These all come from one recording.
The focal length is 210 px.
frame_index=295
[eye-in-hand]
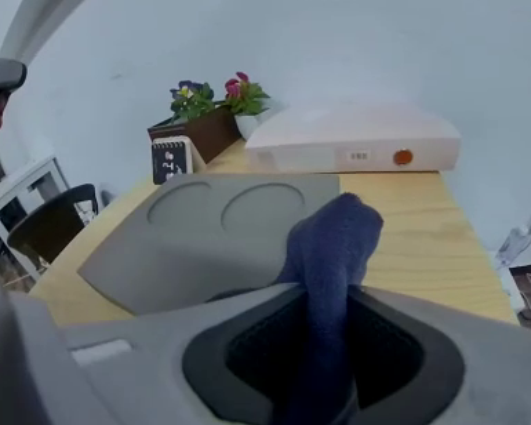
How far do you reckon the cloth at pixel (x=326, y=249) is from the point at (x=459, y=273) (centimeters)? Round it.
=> 15 cm
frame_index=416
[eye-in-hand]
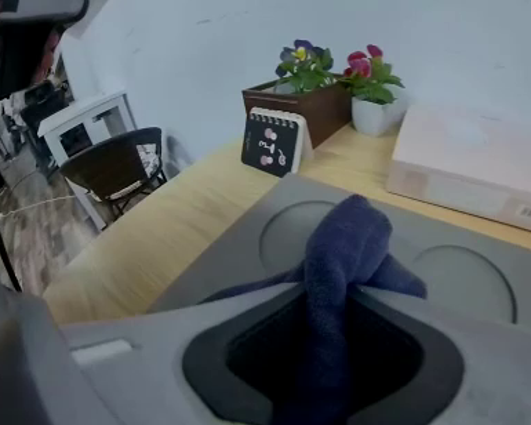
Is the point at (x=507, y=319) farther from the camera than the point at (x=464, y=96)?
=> no
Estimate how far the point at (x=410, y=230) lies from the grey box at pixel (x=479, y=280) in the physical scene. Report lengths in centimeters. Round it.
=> 6 cm
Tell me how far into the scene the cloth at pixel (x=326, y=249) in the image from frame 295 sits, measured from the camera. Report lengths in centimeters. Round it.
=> 10 cm
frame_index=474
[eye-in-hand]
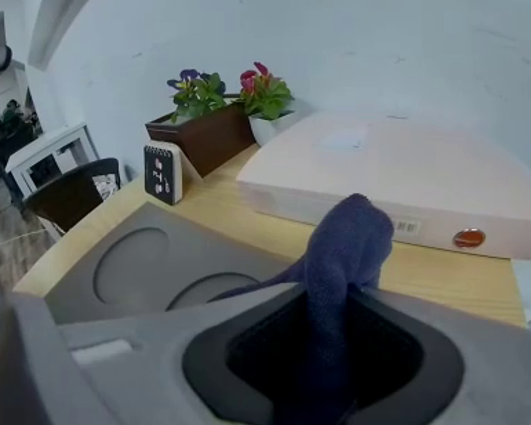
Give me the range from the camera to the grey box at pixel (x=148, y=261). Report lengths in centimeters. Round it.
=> 18 cm
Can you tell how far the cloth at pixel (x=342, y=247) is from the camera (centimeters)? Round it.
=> 10 cm
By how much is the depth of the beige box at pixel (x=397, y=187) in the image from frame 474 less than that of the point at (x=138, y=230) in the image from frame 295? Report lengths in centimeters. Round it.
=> 7 cm
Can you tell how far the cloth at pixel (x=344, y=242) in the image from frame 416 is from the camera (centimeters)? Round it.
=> 10 cm
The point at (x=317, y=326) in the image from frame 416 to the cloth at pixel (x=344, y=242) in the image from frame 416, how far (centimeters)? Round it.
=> 4 cm
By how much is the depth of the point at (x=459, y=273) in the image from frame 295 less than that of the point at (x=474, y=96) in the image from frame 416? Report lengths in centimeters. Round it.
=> 8 cm
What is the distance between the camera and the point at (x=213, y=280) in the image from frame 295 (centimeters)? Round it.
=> 15 cm
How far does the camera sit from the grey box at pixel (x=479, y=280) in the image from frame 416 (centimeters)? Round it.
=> 9 cm
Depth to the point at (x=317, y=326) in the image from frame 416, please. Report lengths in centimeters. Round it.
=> 9 cm
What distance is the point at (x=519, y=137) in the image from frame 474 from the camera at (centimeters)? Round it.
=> 17 cm
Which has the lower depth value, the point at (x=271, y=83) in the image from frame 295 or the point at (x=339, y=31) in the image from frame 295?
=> the point at (x=339, y=31) in the image from frame 295
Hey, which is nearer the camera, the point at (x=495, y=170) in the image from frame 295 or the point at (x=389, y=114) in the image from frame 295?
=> the point at (x=389, y=114) in the image from frame 295
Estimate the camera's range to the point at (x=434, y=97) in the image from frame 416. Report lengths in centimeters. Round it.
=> 27 cm
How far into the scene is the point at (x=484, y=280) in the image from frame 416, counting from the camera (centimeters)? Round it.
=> 9 cm
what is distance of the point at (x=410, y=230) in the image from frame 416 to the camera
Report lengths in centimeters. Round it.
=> 13 cm
